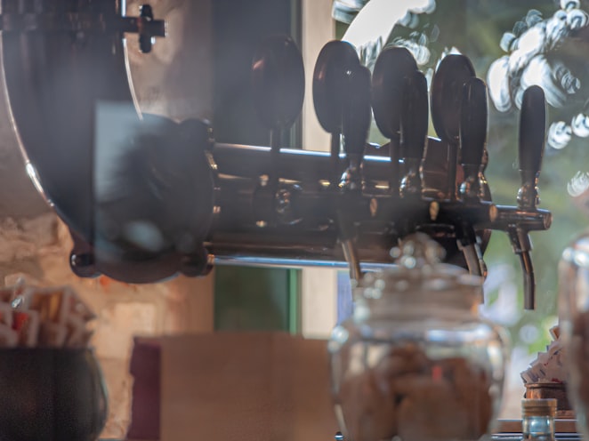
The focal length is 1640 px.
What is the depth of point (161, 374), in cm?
162.0
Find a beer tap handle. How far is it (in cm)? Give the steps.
Location: (529, 182)
Endpoints: (524, 307), (533, 86)
Size in the image = sqrt((533 - 524)^2 + (307 - 86)^2) = 221 px
Actual size: about 26.0 cm
Distance from the camera = focal length * actual size / size in the image = 1640 * 26.0 / 221 = 192.9 cm
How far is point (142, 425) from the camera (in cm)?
162.2
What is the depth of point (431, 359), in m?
1.437
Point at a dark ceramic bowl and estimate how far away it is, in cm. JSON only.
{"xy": [7, 402], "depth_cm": 164.0}
